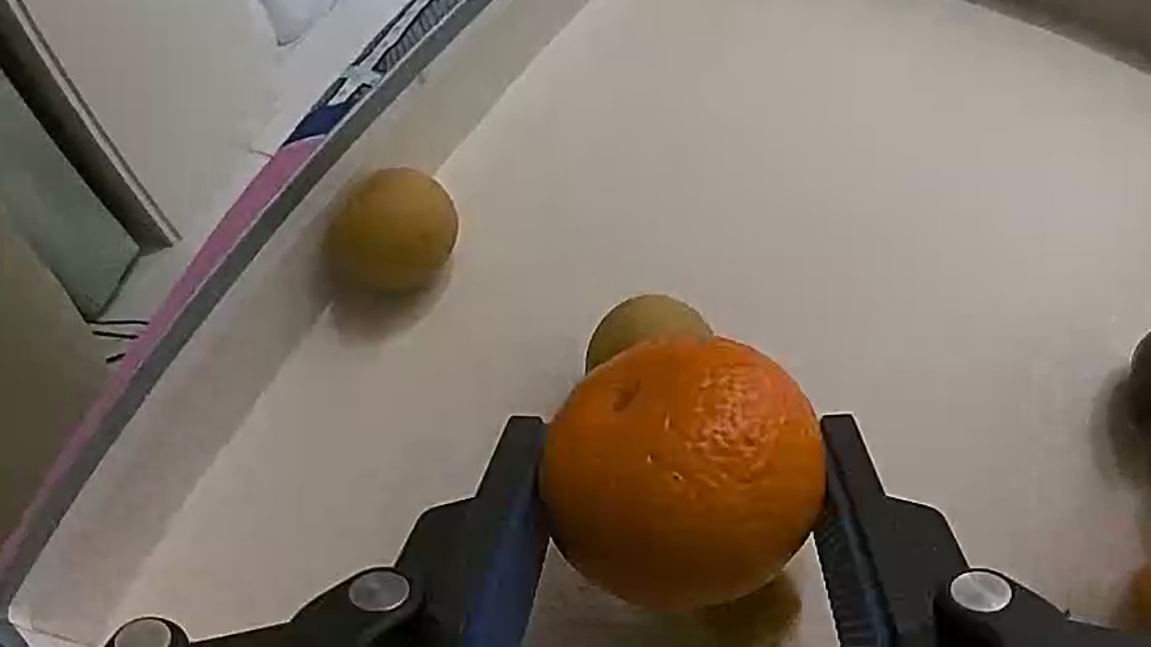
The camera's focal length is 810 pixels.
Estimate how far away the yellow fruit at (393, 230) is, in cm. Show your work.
True size: about 2.7 cm
Edge pixels: (364, 288), (423, 172)
Size in pixels = sqrt((423 - 364)^2 + (288 - 172)^2) = 130 px
Depth = focal length * true size / size in pixels = 810 * 2.7 / 130 = 16.8 cm
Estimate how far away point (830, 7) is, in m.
0.23
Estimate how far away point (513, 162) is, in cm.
19.4
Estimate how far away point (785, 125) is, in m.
0.20
